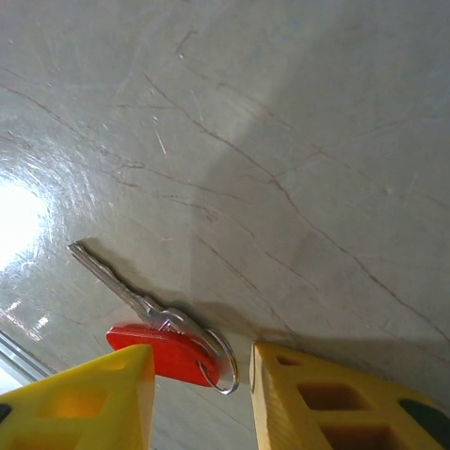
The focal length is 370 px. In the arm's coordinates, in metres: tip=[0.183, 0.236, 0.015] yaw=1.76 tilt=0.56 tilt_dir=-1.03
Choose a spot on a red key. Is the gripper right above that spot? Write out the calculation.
Red key: pixel (179, 356)
Spot straight below the gripper: (212, 346)
Offset right in the picture ≈ -0.010 m
Offset up in the picture ≈ -0.010 m
Picture right, in the arm's axes = (cos(yaw), sin(yaw)) = (cos(1.76), sin(1.76)) = (-0.188, 0.982)
Picture up, in the arm's axes = (-sin(yaw), cos(yaw)) = (-0.982, -0.188)
Move = offset right * picture right + offset up * picture up = -0.010 * (-0.188, 0.982) + (-0.010) * (-0.982, -0.188) = (0.012, -0.008) m
New position = tip + move = (0.183, 0.236) + (0.012, -0.008) = (0.195, 0.228) m
Length of the move = sqrt(0.012^2 + (-0.008)^2) = 0.014 m
Lined up (within 0.02 m)? 0.014 < 0.02, so yes
